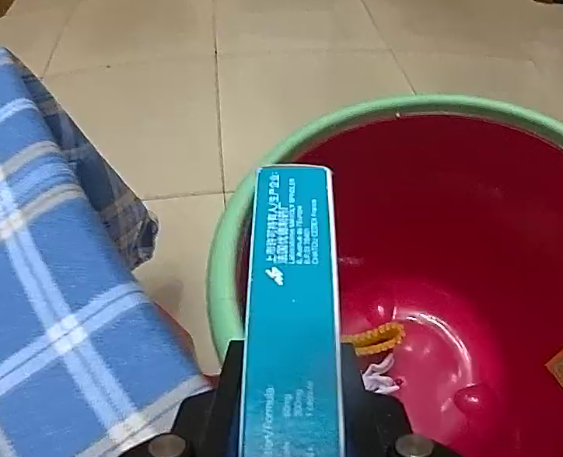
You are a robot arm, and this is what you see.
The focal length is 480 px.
estimated depth of the spot at pixel column 475, row 333 (meters):
0.417
estimated 3D distance, the spot at pixel column 264, row 219 to the spot at pixel column 552, row 38 (meters):
1.805
the spot at pixel column 169, row 37 to the spot at pixel column 215, row 133 straight line (meters):
0.458
the spot at pixel column 264, row 219 camera depth (meters):
0.109
farther target (the spot at pixel column 552, row 38, the spot at pixel column 215, row 133):
spot at pixel column 552, row 38
depth reading for the spot at pixel column 169, row 37 (meters):
1.283
